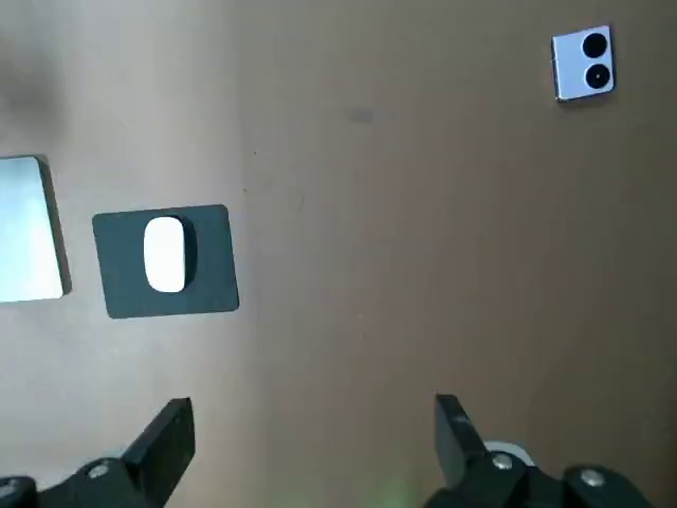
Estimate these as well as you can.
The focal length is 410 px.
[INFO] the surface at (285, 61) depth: 57.1 centimeters
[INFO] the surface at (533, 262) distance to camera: 60.4 centimeters
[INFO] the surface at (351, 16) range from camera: 56.1 centimeters
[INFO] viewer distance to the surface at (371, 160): 58.8 centimeters
